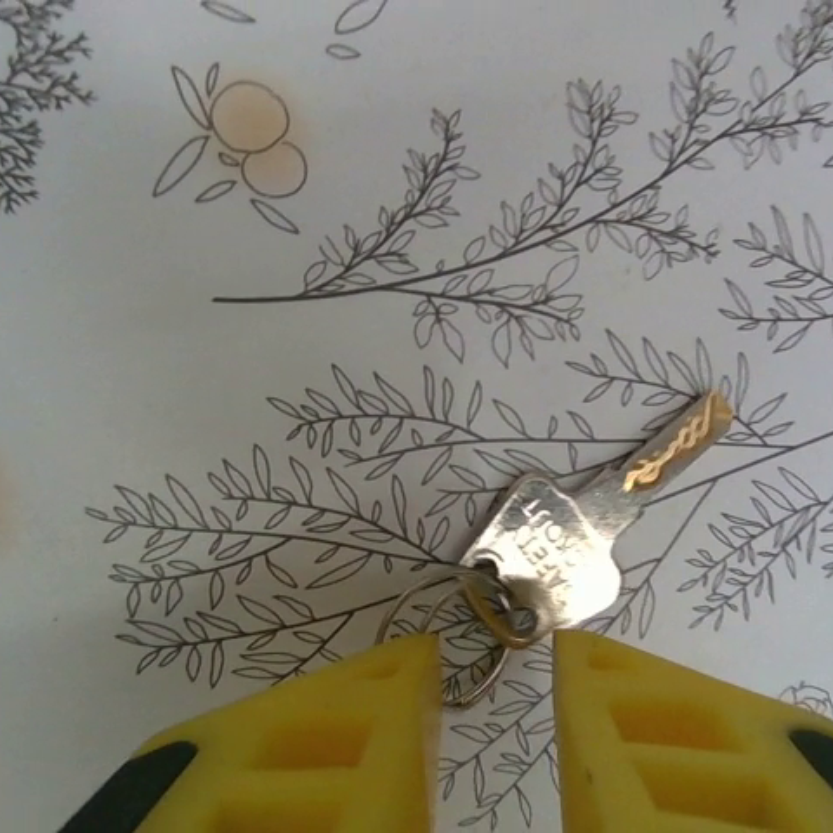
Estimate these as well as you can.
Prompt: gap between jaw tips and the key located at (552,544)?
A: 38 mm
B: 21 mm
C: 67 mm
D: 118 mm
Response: B

